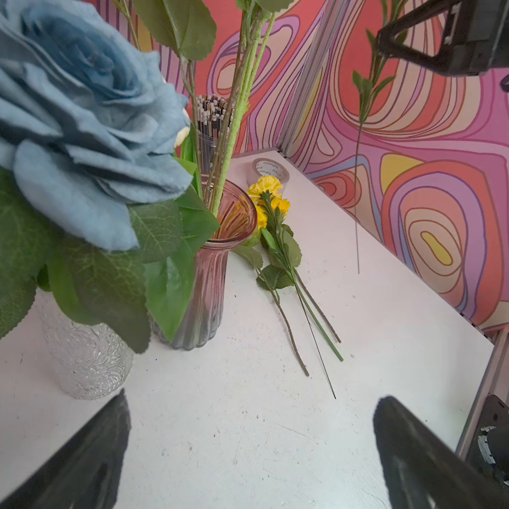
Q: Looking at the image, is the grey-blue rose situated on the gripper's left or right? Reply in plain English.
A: The lateral correction needed for the grey-blue rose is to the left.
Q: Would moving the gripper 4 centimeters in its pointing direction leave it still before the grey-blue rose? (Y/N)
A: N.
